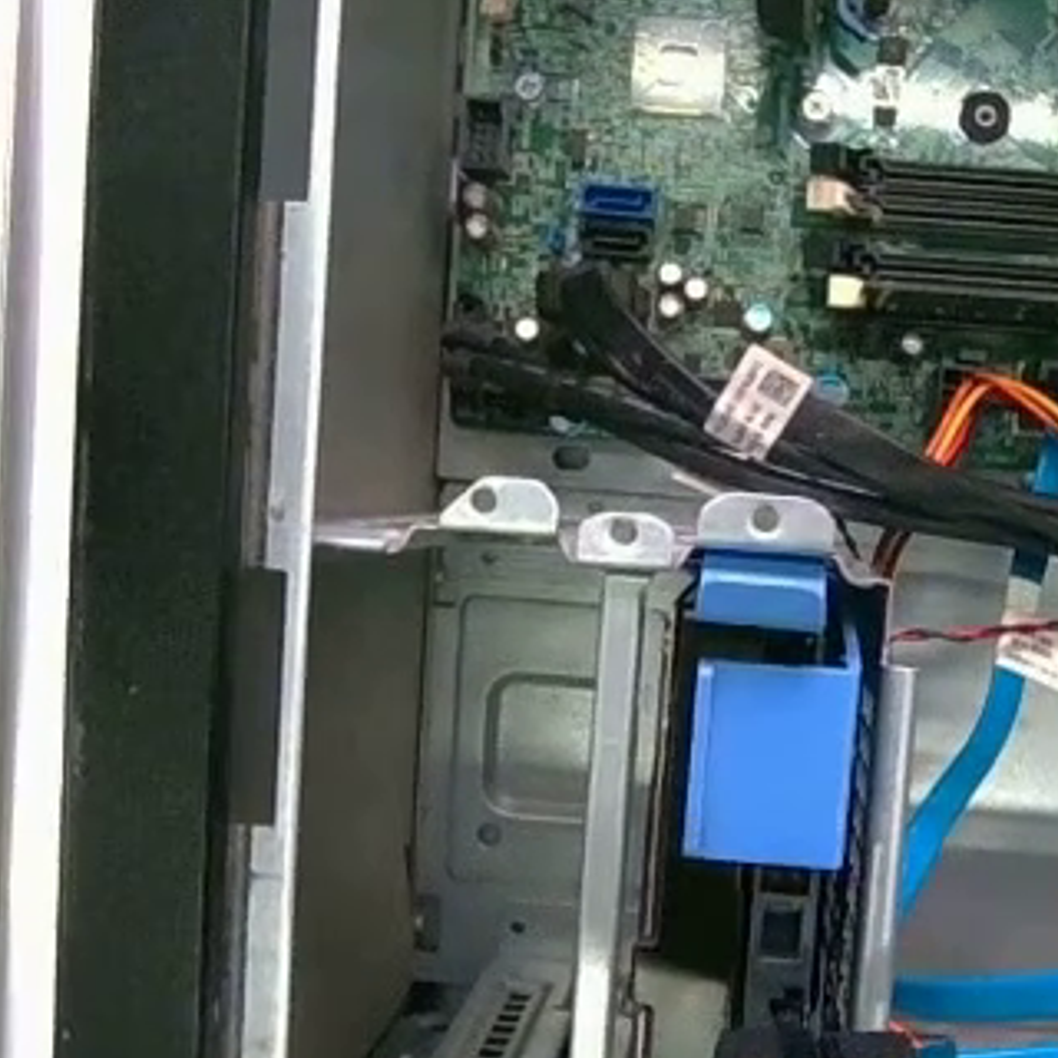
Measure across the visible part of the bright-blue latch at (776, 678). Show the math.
True size ≈ 4.0 cm
Opposite edges: (767, 862), (783, 555)
Apparent size = √((783 - 767)² + (862 - 555)²) = 307 px
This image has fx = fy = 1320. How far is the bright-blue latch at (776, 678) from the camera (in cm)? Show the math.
Distance from the camera = focal length · true size / apparent size = 1320 · 4.0 / 307 = 17.2 cm
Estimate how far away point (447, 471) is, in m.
0.316
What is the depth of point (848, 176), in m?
0.289
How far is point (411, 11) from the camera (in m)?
0.257
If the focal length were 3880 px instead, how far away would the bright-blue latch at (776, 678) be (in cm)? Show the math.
Distance from the camera = focal length · true size / apparent size = 3880 · 4.0 / 307 = 50.6 cm
